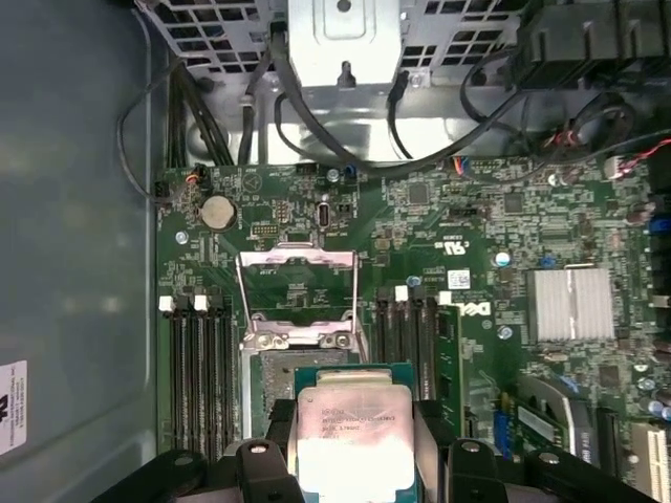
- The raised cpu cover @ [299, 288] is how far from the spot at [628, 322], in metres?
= 0.199
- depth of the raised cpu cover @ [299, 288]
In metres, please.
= 0.253
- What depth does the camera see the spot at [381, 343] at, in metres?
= 0.247
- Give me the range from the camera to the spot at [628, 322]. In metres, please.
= 0.247
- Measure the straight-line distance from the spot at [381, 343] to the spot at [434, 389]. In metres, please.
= 0.040
